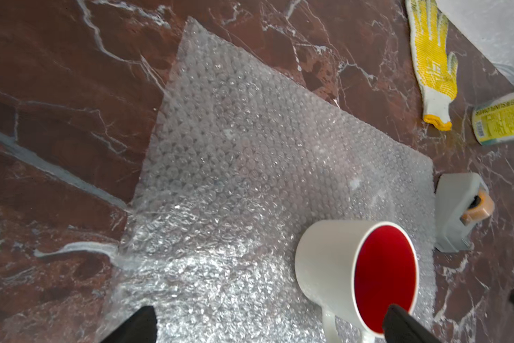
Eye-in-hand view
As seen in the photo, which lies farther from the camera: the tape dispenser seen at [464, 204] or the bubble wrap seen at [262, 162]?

The tape dispenser

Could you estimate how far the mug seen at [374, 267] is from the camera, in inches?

9.7 in

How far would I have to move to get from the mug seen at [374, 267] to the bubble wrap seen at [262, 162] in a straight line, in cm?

15.5 cm

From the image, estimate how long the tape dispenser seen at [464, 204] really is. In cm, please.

11.2 cm

